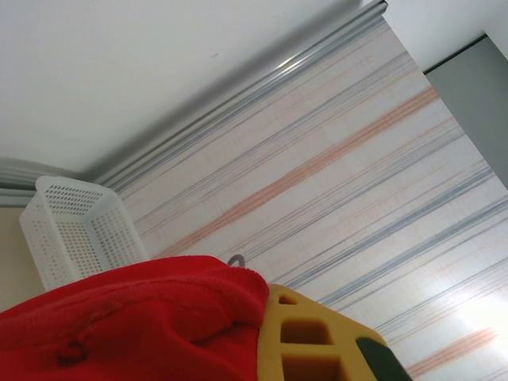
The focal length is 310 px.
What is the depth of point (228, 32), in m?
0.66
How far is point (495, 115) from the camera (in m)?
1.79
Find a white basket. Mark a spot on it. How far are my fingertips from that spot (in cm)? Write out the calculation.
Where the fingertips would meet: pixel (253, 301), depth: about 9.4 cm
White basket: pixel (78, 228), depth: about 77.8 cm
Ahead = object depth - fingertip depth = 77.8 - 9.4 = 68.4 cm
Right of the fingertips: about -43.8 cm
Down from the fingertips: about 6.6 cm
Total distance = sqrt(ahead^2 + right^2 + down^2) = sqrt(68.4^2 + (-43.8)^2 + 6.6^2) = 81.5 cm
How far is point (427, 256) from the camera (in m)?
0.71
